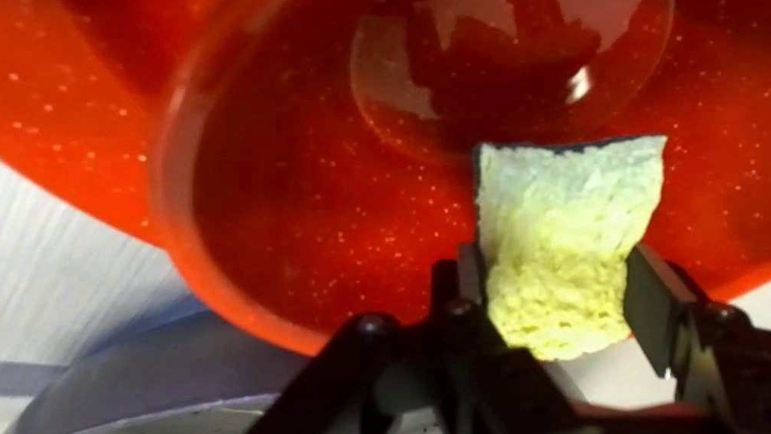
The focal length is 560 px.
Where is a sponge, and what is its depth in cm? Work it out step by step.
Position in the image: (571, 208)
Edges: (569, 148), (579, 356)
Span in pixels = √((579 - 569)² + (356 - 148)²) = 208 px
Real span ≈ 6.3 cm
Depth = focal length · real span / span in pixels = 560 · 6.3 / 208 = 17.0 cm
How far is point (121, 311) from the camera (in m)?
0.229
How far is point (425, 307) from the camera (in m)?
0.190
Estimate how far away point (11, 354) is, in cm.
24.5
